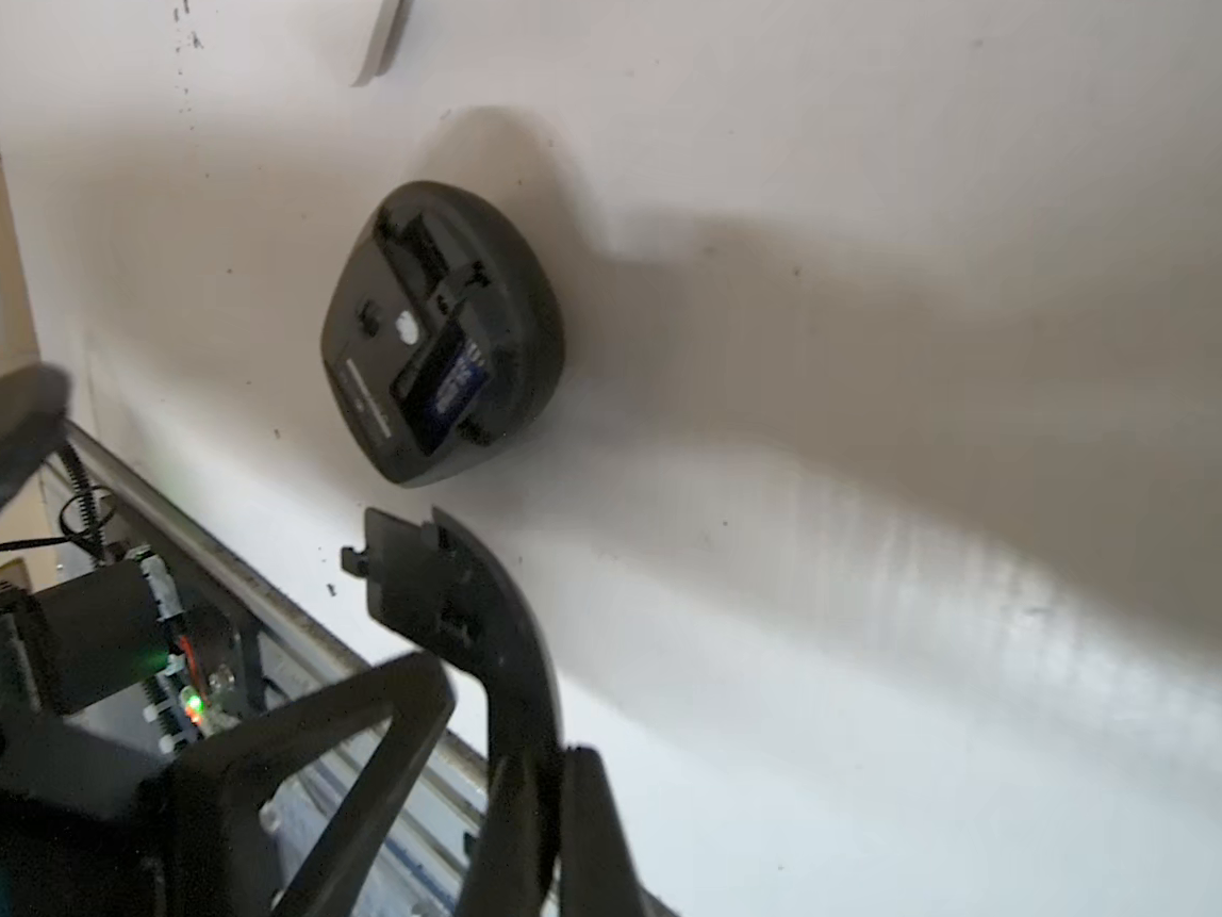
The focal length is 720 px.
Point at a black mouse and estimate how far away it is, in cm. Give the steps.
Position in the image: (440, 336)
Edge pixels: (376, 210), (496, 450)
Apparent size = sqrt((496 - 376)^2 + (450 - 210)^2) = 268 px
Actual size: about 5.9 cm
Depth = focal length * actual size / apparent size = 720 * 5.9 / 268 = 15.9 cm
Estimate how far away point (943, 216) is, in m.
0.11
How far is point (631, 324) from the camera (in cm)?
15.0
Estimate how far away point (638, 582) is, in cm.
16.5
